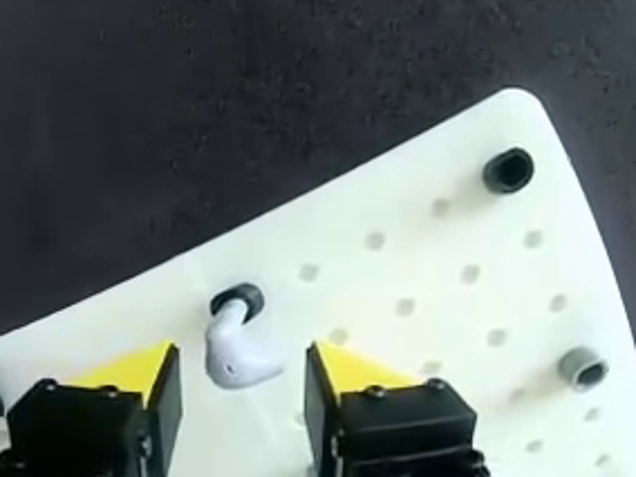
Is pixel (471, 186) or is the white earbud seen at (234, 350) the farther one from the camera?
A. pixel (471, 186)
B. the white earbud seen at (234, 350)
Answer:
A
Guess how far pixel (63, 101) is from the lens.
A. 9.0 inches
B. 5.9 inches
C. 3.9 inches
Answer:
B
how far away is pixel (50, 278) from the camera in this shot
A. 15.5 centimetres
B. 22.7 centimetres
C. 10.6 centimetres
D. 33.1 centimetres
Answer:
A
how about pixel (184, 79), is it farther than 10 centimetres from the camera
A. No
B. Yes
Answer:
B
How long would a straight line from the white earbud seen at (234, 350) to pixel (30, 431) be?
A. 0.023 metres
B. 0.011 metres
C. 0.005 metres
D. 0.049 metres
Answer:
D
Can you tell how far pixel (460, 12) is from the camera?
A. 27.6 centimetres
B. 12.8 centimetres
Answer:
B
